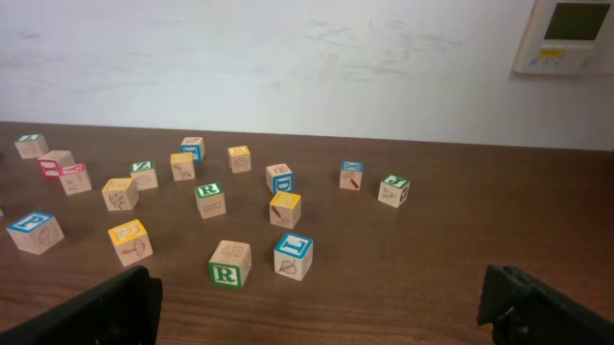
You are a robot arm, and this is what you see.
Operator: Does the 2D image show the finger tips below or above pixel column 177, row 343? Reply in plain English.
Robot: In the 2D image, the finger tips are above pixel column 177, row 343.
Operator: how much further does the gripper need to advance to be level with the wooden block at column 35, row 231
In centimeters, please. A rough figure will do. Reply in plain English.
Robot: 19 centimetres along the approach axis.
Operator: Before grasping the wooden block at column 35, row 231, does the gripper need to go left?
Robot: Yes
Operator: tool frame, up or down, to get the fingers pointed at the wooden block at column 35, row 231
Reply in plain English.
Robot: Move down.
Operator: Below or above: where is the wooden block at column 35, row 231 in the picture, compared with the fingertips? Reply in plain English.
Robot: In the picture, the wooden block at column 35, row 231 is above the fingertips.
